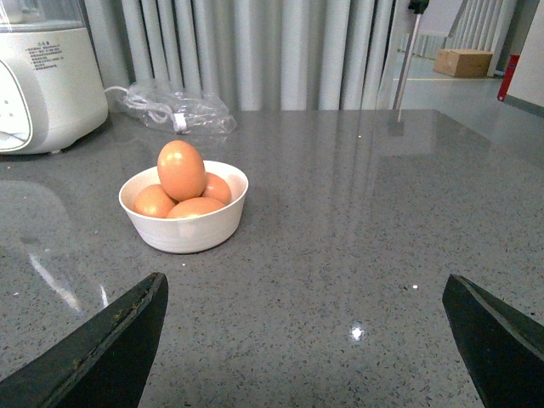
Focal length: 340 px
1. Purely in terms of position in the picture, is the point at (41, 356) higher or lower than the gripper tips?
Lower
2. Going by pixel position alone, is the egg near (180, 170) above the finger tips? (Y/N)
Y
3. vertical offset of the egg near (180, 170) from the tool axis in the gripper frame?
2.0 inches down
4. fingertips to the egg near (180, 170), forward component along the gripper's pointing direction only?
About 7.9 inches
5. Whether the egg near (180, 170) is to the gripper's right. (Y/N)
N
